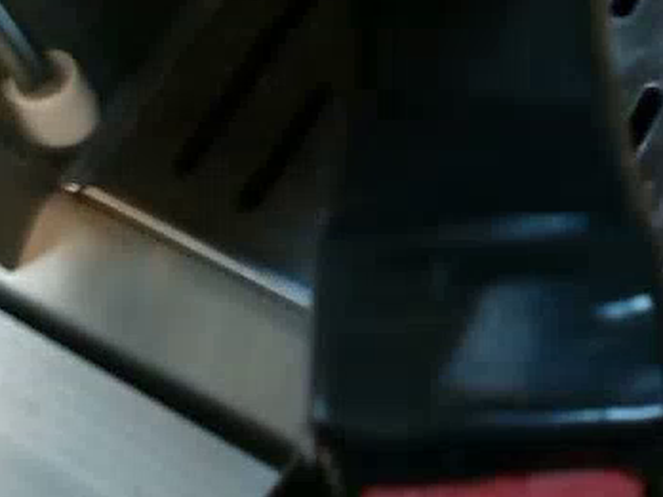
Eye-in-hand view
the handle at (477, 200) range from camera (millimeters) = 86
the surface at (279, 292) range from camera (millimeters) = 230
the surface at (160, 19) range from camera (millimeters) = 248
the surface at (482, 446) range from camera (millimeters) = 79
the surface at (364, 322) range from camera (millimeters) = 83
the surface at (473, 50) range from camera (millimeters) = 97
